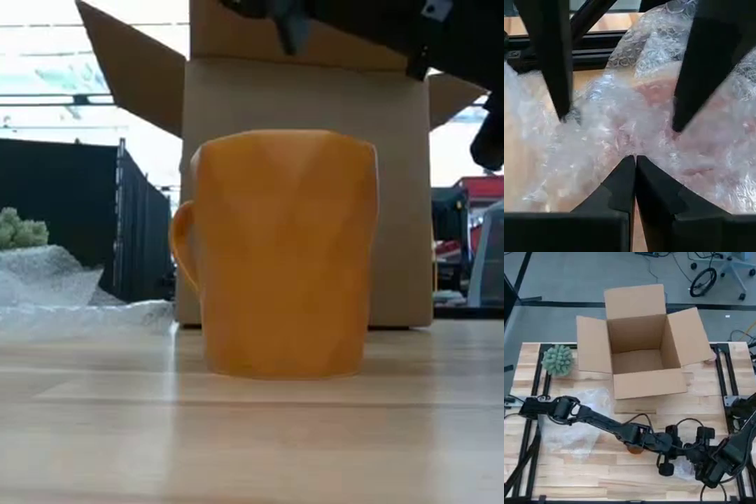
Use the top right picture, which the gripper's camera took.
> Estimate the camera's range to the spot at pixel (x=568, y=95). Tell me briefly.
It's about 108 mm away.
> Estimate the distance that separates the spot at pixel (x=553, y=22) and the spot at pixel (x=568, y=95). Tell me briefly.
Close to 34 mm.
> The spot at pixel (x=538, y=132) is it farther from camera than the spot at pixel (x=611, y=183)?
yes
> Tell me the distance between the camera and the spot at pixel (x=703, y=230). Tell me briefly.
Looks like 43 mm.
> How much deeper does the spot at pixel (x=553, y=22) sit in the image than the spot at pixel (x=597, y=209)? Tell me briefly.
Roughly 28 mm farther from the camera.
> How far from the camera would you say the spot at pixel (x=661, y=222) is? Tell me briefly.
I'd estimate 67 mm.
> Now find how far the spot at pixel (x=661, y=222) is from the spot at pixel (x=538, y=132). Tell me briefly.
My estimate is 212 mm.
